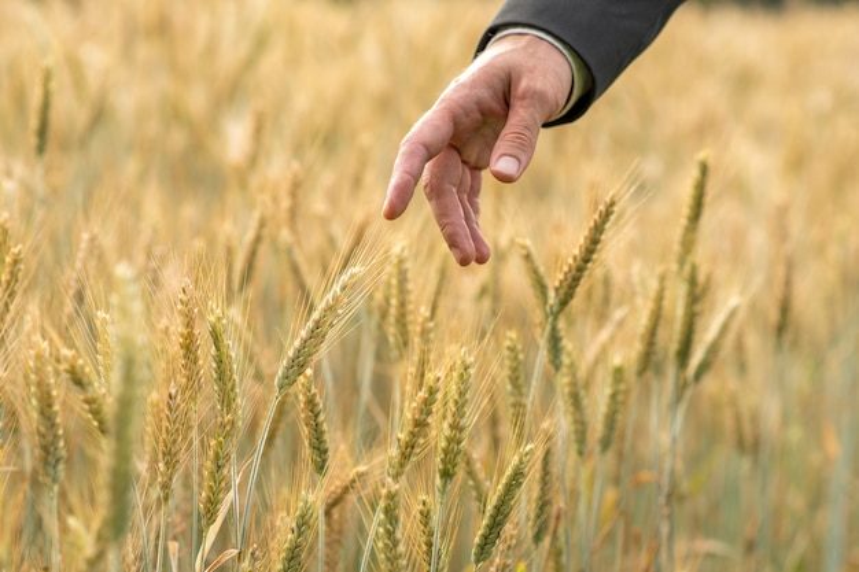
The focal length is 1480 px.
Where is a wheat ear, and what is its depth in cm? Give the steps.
Location: (316, 331)
Endpoints: (277, 394), (357, 268)
Span in pixels = sqrt((357 - 277)^2 + (394 - 268)^2) = 149 px
Physical span: about 9.0 cm
Distance = focal length * physical span / span in pixels = 1480 * 9.0 / 149 = 89.4 cm
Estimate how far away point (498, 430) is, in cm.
117.6
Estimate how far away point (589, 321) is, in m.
1.25
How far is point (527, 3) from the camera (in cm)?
107.8
